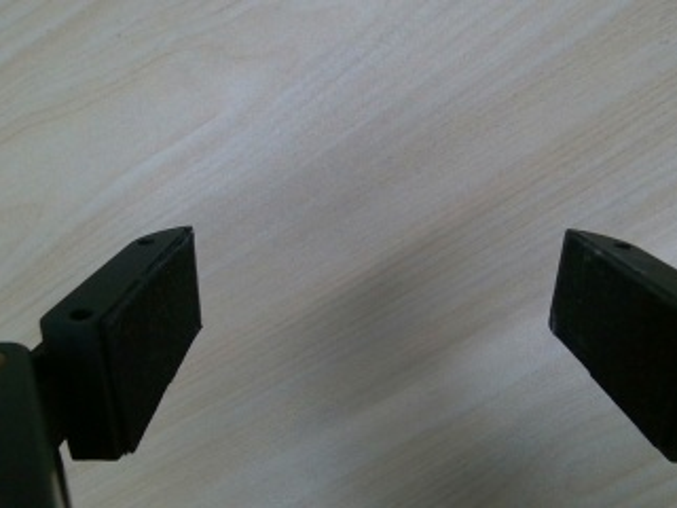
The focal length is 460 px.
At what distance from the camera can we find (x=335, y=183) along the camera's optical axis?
14.9cm

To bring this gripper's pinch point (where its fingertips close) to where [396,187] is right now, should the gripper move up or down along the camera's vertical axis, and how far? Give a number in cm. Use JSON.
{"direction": "up", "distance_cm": 2.3}

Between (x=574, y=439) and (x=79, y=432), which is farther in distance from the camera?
(x=574, y=439)

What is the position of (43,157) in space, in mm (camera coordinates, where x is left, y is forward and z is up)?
(104, 163, 34)

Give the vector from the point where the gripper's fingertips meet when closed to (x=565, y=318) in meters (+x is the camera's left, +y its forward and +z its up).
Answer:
(-0.038, -0.013, -0.012)

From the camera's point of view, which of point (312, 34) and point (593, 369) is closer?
point (593, 369)

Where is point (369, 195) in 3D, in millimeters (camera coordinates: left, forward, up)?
(-10, 147, 19)

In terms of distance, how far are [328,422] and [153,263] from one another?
3.38 inches

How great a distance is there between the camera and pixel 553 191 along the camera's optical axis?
0.460ft

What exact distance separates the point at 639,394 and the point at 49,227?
0.583 ft

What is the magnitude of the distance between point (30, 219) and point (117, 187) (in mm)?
34

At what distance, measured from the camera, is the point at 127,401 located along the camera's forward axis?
7.4 cm

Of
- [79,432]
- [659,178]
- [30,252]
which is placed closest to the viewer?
[79,432]

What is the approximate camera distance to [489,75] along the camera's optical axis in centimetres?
14.4

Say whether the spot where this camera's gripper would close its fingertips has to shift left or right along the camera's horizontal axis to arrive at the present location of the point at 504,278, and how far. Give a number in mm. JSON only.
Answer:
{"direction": "right", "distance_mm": 40}

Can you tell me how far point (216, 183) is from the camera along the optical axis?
6.07 inches

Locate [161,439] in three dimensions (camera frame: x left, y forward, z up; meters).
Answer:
(0.059, 0.154, -0.062)

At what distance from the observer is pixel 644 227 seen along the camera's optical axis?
0.137 metres

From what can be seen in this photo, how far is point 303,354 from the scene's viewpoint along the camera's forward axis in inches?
5.85

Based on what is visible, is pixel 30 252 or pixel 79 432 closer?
pixel 79 432

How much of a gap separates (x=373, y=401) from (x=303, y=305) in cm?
3.7

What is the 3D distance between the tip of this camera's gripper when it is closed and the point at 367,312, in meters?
0.039

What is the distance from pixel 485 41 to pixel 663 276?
0.098 meters

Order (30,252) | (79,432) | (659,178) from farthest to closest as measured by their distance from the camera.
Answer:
(30,252) > (659,178) > (79,432)

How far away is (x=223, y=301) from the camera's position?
0.501 ft

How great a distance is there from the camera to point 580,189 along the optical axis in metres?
0.139

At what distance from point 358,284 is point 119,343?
0.086 meters
